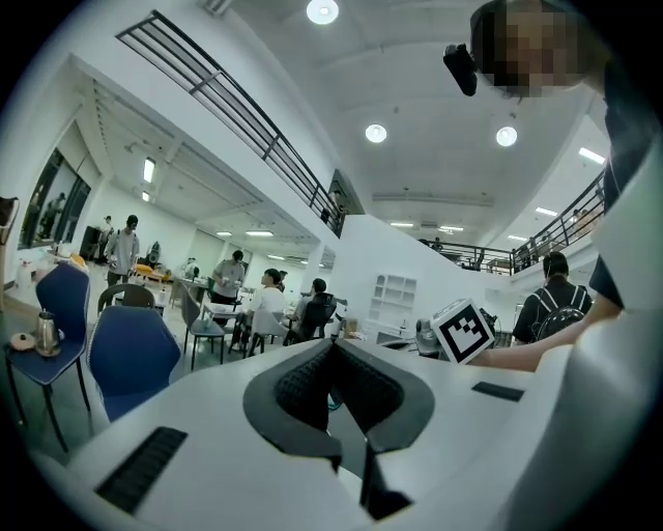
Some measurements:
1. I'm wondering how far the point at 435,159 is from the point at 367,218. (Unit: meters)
Approx. 3.31 metres
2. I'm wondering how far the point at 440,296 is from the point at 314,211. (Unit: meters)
Approx. 3.94 metres
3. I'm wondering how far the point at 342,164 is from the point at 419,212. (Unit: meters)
Approx. 4.90 metres
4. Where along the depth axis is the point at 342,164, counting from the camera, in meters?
Approx. 4.68 metres
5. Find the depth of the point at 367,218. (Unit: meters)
Approx. 5.00 metres
